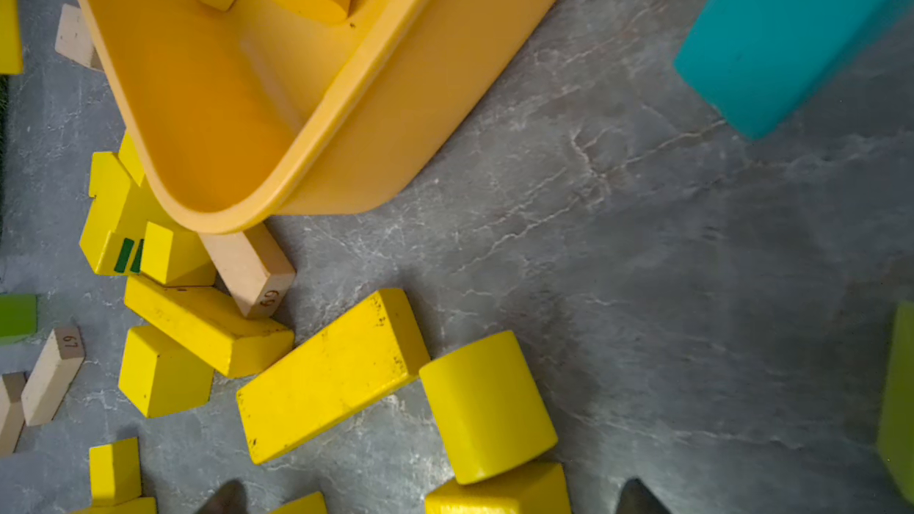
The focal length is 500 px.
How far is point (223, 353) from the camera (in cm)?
19.0
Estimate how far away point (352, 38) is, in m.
0.197
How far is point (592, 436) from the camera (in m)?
0.139
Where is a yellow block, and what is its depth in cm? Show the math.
Position in the image: (366, 355)
Edges: (307, 341), (351, 415)
Span in pixels = sqrt((351 - 307)^2 + (415 - 341)^2) = 86 px
True span: about 3.0 cm
Depth = focal length * true span / span in pixels = 500 * 3.0 / 86 = 17.4 cm
